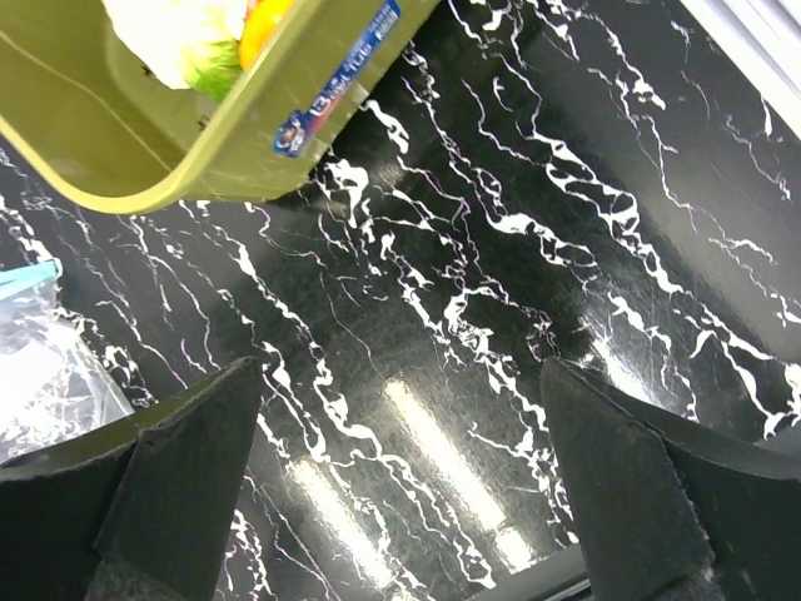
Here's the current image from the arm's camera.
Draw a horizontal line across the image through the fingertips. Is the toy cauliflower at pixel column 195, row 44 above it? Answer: yes
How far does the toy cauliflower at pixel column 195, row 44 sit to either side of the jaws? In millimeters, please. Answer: left: 146
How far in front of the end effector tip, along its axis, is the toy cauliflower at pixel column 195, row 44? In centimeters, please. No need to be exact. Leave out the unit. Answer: 28
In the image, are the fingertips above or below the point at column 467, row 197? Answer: below
